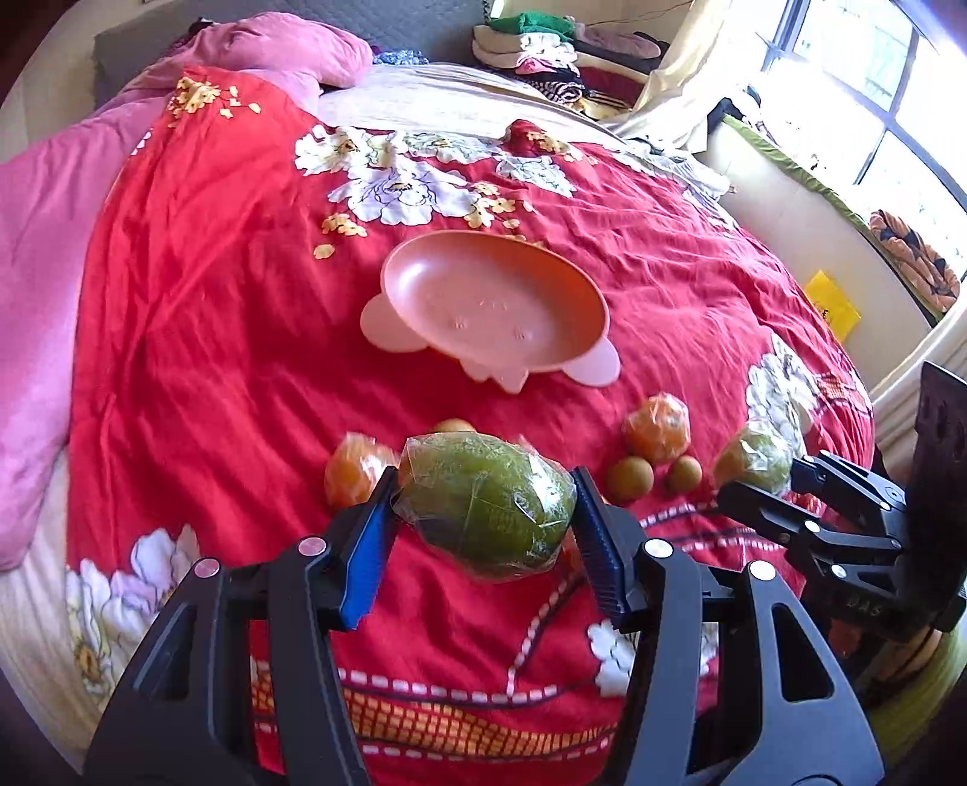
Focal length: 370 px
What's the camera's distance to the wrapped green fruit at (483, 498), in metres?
roughly 0.090 metres
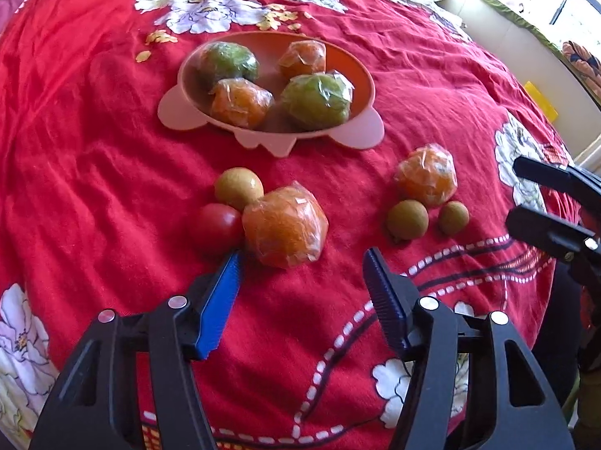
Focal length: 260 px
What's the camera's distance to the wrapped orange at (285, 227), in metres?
roughly 0.110 metres
